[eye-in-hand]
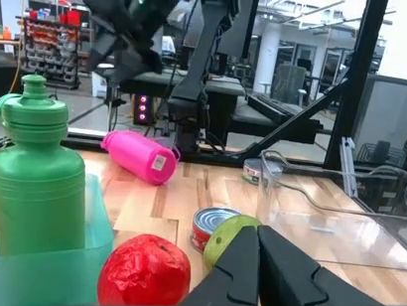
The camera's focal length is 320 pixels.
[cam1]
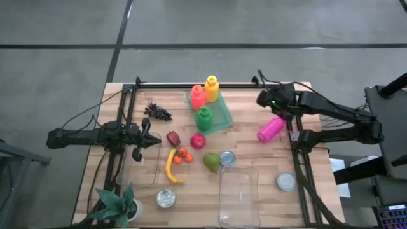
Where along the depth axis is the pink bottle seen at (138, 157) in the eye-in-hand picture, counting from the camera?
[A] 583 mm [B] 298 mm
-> [A]
